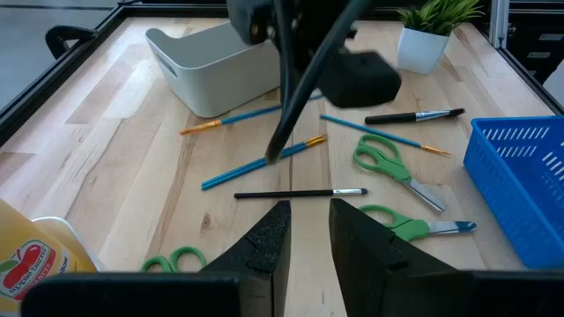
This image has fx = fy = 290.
[request] the black brush near <300, 194> vs point <32, 48>, which is further away
A) the black brush near <300, 194>
B) point <32, 48>
[reply] B
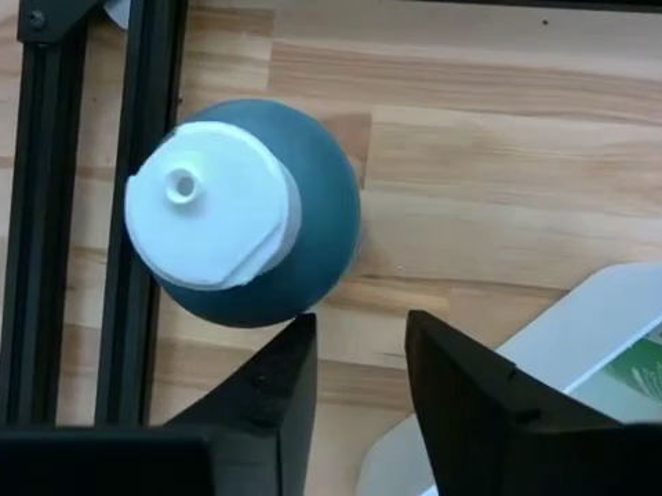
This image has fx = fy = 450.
[request] the dark grey bottle near <246, 207> vs point <368, 43>, which is further away
A) point <368, 43>
B) the dark grey bottle near <246, 207>
[reply] A
